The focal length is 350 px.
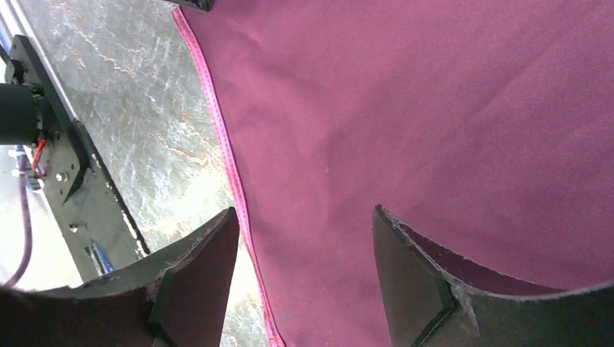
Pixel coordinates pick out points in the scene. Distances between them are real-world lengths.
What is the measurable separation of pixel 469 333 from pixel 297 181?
5.86 inches

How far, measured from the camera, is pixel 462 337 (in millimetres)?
63

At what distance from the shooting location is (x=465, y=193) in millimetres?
153

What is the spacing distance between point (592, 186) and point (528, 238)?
0.029m

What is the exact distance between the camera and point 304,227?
0.203 m

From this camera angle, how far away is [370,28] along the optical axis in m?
0.172

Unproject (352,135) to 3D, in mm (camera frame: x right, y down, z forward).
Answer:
(23, -20, 182)

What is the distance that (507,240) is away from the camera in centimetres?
14.5

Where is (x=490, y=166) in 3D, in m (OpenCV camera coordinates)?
(0.077, -0.003, 0.147)

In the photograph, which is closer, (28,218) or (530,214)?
(530,214)

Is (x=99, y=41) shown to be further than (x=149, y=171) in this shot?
Yes

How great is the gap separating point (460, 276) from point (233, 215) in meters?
0.087

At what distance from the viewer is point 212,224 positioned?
0.121 meters

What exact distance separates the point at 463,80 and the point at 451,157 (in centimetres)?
3.3

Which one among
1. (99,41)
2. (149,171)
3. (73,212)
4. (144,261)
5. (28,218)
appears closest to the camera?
(144,261)

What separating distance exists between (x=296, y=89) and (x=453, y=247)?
11.6 centimetres

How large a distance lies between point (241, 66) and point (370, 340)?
17.6cm

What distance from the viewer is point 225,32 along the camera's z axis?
0.227m

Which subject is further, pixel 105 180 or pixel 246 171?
pixel 105 180

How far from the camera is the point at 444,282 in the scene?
74 mm

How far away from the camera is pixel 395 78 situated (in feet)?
0.548

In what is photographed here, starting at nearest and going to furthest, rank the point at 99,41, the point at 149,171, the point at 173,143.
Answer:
the point at 173,143 → the point at 149,171 → the point at 99,41

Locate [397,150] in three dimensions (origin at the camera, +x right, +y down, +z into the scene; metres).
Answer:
(0.044, -0.011, 0.169)
